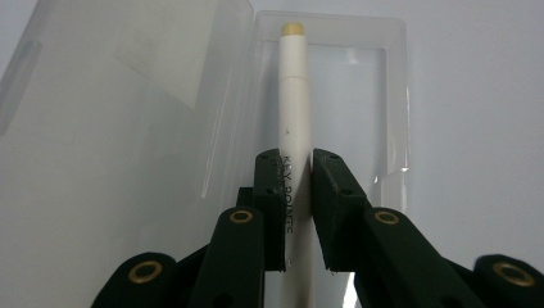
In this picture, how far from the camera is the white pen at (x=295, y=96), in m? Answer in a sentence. Relative to the camera, the white pen at (x=295, y=96) sits at a depth of 0.096 m.
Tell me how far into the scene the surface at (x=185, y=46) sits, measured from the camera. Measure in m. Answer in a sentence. Judging by eye, the surface at (x=185, y=46) is 0.102 m from the camera.
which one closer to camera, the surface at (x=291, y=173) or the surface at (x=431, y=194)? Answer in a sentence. For the surface at (x=291, y=173) versus the surface at (x=431, y=194), closer to the camera is the surface at (x=291, y=173).
